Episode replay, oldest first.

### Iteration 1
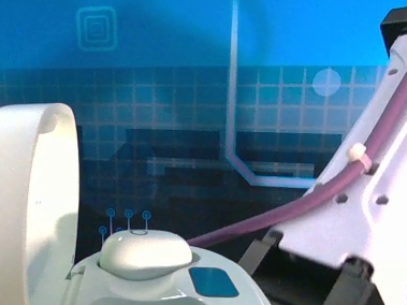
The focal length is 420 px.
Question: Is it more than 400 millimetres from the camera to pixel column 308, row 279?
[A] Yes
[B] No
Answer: [B]

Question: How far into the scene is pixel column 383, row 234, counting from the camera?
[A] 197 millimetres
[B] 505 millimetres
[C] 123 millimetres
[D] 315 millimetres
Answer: [A]

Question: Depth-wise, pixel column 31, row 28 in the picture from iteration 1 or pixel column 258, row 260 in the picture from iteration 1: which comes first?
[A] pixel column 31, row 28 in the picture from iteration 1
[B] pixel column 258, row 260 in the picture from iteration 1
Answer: [B]

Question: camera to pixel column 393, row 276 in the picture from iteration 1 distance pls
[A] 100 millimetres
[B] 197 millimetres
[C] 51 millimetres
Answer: [B]


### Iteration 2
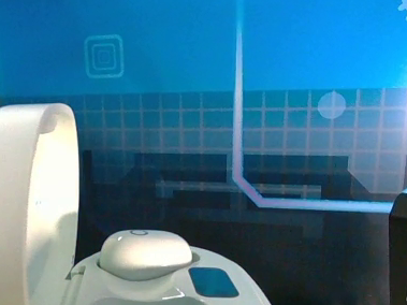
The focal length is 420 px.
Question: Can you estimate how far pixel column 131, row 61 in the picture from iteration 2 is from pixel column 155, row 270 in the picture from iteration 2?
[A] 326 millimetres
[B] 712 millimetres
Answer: [B]


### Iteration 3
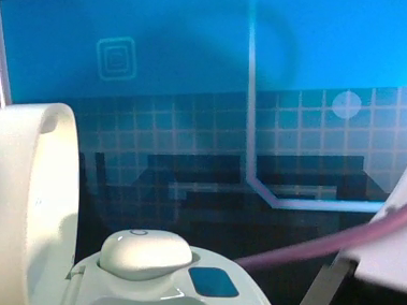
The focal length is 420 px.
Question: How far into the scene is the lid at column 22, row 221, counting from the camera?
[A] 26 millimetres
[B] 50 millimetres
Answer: [B]

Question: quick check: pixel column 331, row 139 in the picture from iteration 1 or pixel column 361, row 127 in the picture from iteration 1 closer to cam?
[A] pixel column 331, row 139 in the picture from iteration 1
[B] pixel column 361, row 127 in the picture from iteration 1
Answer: [B]

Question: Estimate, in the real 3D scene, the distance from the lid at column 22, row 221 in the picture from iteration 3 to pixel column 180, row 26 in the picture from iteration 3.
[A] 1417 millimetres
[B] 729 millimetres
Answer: [B]

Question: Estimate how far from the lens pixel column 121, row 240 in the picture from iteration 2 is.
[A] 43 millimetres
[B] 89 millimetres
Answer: [B]

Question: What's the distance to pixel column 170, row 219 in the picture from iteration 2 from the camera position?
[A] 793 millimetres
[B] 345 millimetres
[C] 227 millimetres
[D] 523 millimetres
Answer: [A]

